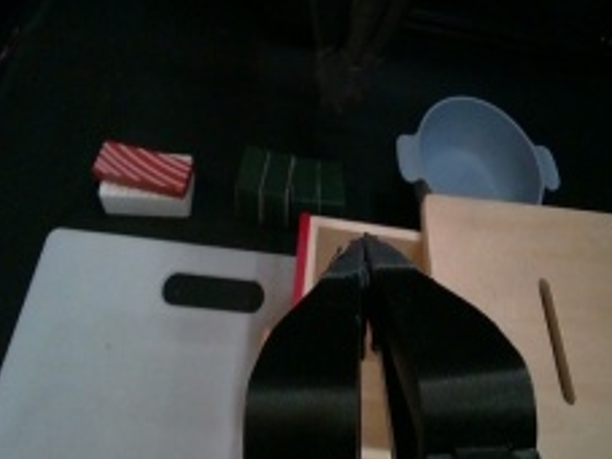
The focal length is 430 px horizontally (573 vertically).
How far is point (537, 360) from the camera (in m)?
0.245
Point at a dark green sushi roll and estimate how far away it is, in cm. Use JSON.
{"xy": [279, 182], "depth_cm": 36.7}
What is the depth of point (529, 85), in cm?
54.9
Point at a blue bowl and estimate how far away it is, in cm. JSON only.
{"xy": [478, 144], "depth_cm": 43.4}
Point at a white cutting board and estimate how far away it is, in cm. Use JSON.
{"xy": [149, 338], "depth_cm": 32.3}
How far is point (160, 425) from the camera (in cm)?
29.6
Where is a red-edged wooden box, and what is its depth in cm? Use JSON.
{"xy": [535, 298], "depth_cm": 26.3}
